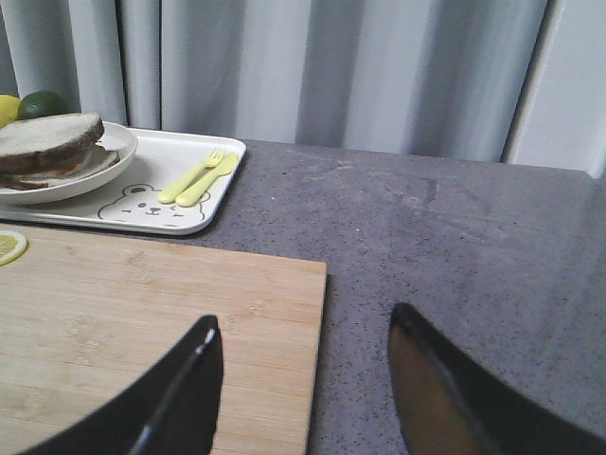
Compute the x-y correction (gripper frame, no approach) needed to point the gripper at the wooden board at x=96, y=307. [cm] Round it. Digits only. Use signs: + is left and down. [16, 12]
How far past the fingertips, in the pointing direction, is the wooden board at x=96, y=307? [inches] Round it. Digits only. 9
